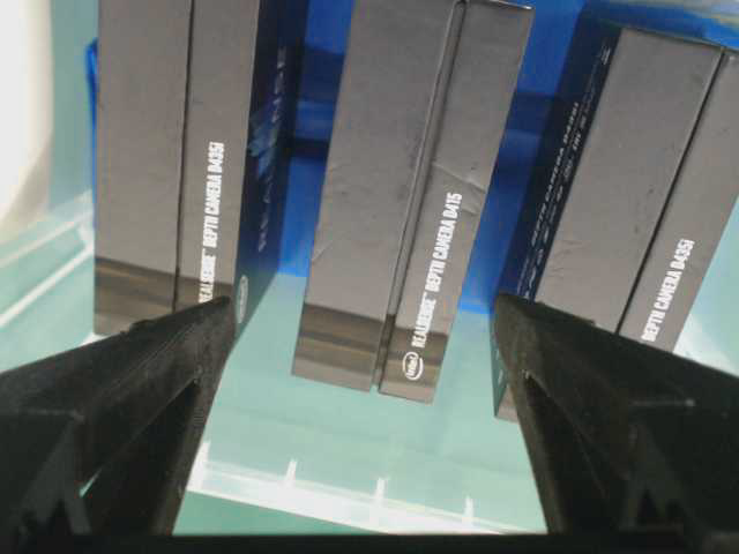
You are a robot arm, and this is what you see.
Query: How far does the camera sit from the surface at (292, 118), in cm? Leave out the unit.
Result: 32.6
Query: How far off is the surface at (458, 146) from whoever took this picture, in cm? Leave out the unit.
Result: 24.2
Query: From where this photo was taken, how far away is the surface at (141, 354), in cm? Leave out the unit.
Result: 11.5
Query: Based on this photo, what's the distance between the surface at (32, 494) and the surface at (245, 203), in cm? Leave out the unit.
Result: 19.3
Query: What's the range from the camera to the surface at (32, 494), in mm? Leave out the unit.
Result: 81
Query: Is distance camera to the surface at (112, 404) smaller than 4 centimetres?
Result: no
